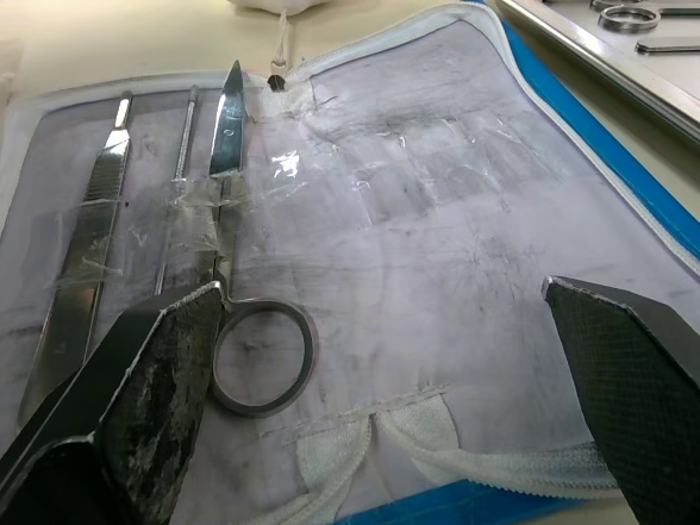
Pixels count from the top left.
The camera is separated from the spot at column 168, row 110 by 5.9 in.
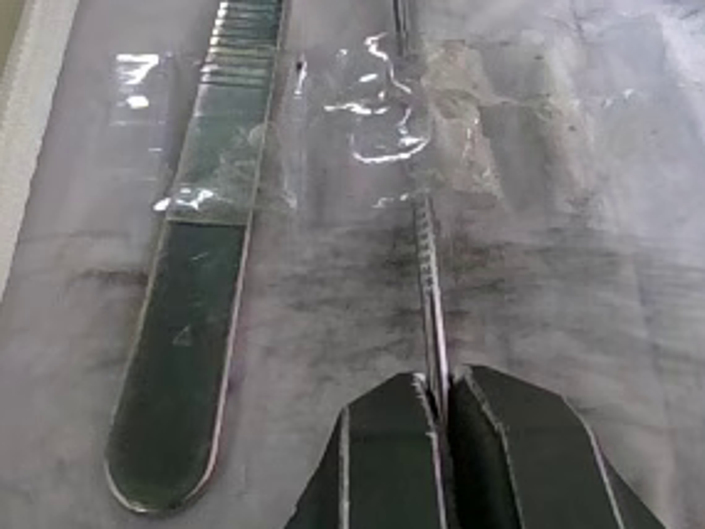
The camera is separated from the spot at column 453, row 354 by 4.3 in.
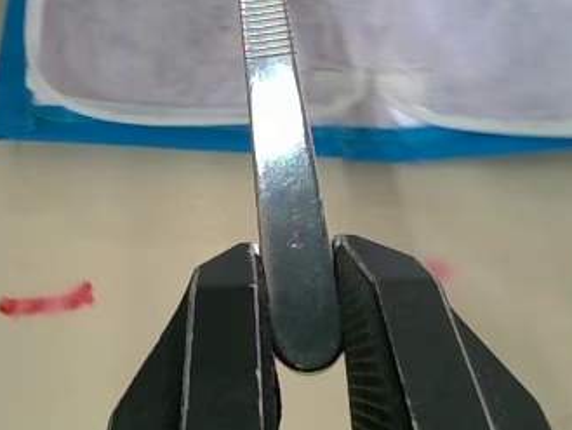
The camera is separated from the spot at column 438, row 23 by 7.1 in.
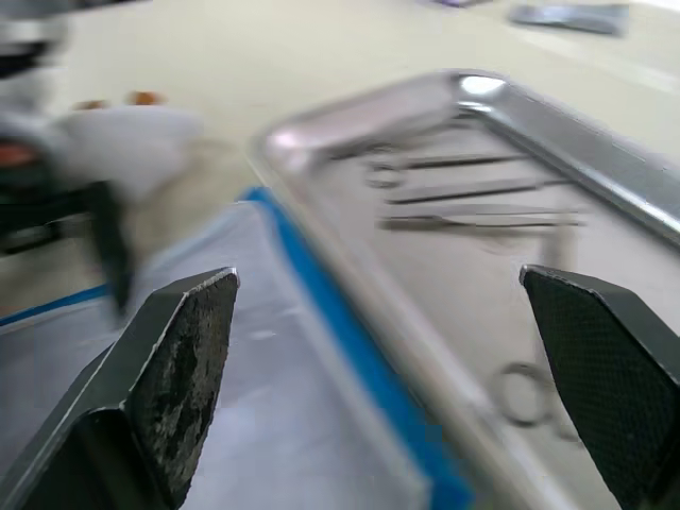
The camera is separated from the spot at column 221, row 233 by 9.4 in.
